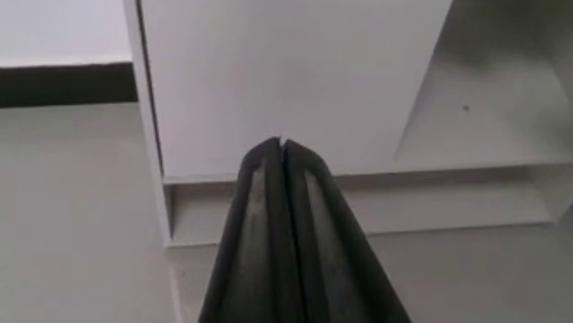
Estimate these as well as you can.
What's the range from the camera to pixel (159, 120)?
42.3 cm
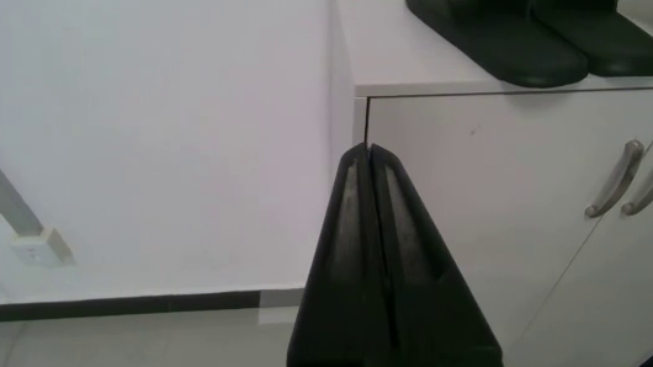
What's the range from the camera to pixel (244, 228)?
65.8 cm
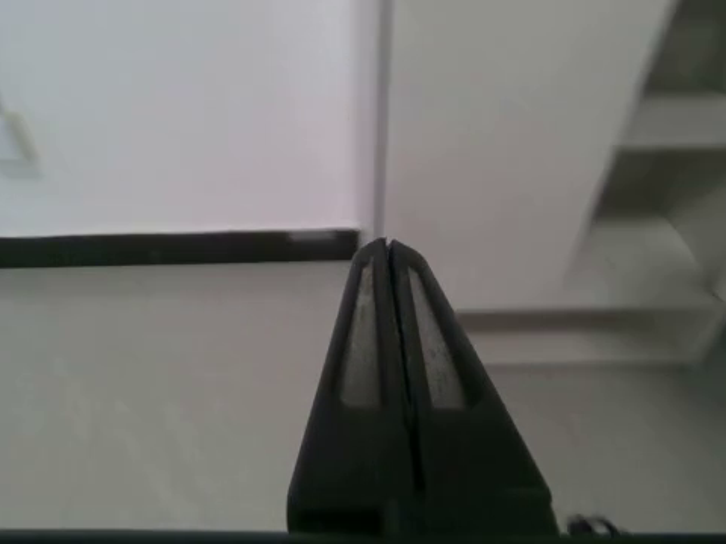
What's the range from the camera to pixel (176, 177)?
67.6 cm
